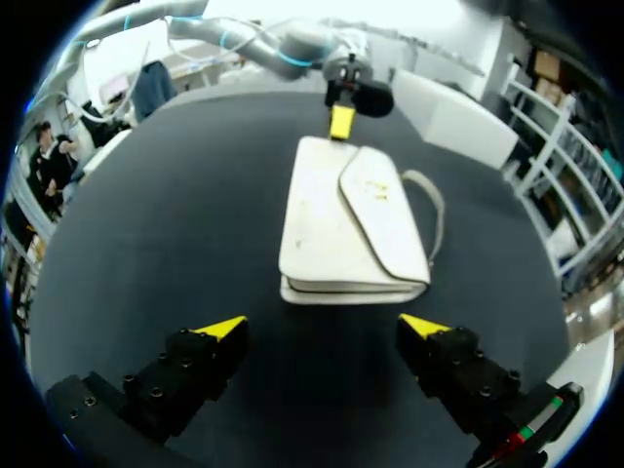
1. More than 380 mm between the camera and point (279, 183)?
no
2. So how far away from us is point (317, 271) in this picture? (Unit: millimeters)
Approximately 147 mm.
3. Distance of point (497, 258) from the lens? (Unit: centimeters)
Approximately 25.2 cm.
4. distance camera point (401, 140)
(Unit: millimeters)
Roughly 413 mm from the viewpoint.
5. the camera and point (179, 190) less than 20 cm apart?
no
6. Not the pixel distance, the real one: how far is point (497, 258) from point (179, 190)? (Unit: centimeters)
roughly 52.5 cm
